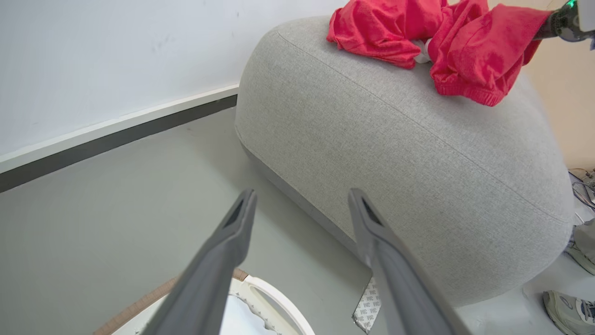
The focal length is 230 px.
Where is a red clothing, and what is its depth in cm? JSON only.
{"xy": [482, 47], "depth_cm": 25.0}
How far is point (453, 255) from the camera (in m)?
0.303
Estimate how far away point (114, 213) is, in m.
0.417
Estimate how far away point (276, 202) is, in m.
0.543
